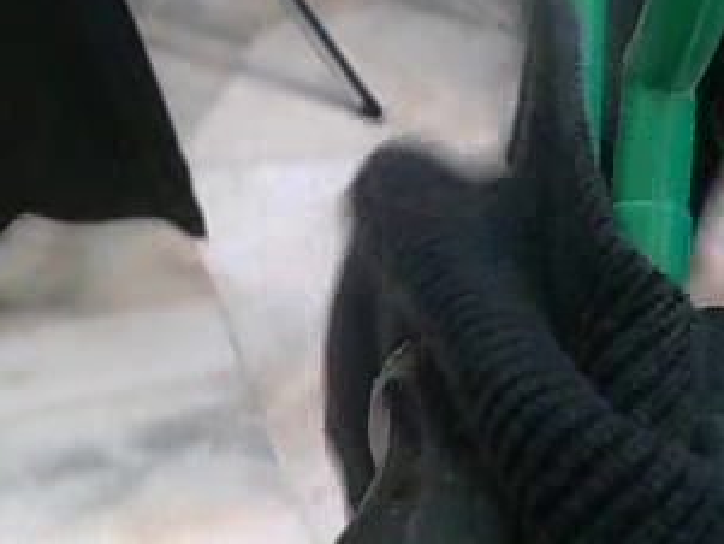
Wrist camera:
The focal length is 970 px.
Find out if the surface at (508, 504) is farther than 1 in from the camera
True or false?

True.

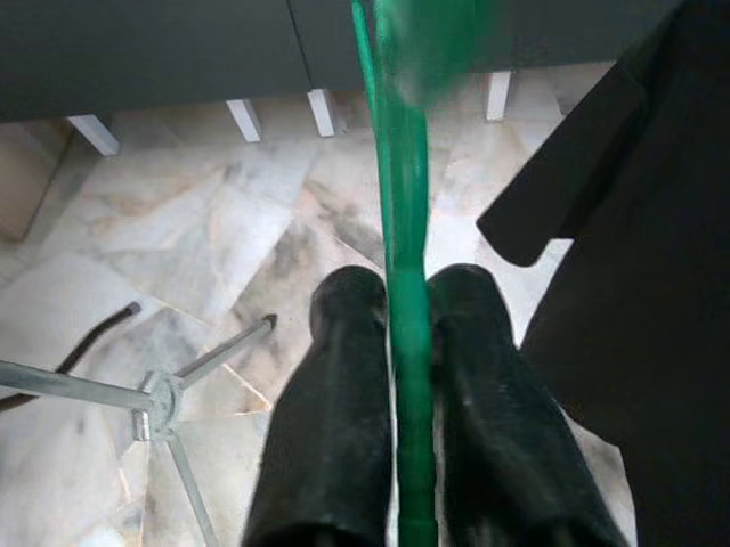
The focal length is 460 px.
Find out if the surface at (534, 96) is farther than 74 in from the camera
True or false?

False.

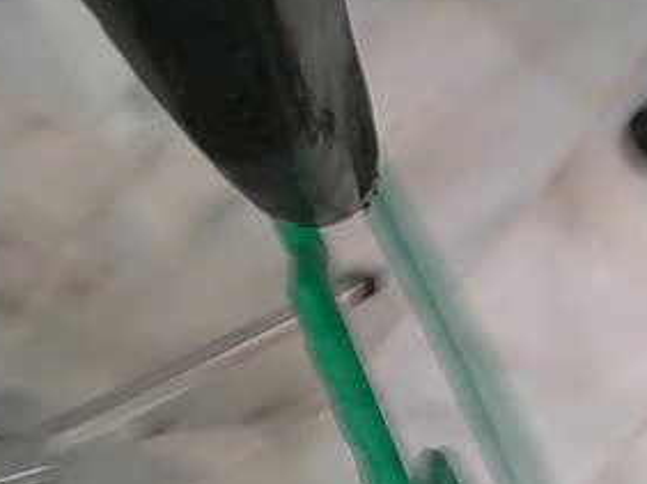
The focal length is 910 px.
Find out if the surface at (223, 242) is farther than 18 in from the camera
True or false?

True.

